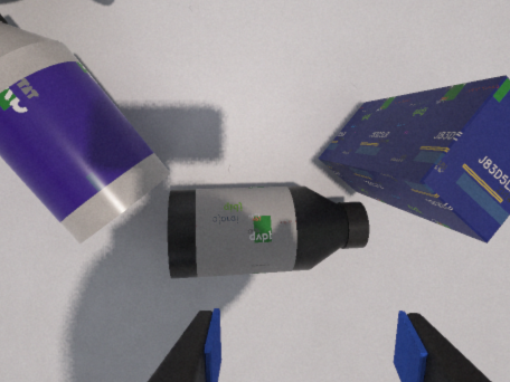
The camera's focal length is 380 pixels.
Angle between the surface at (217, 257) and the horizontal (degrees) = 18
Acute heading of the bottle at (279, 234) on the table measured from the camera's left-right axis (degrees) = 1
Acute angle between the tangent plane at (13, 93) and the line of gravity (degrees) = 84
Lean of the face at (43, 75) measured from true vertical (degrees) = 56
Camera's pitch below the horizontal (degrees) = 79
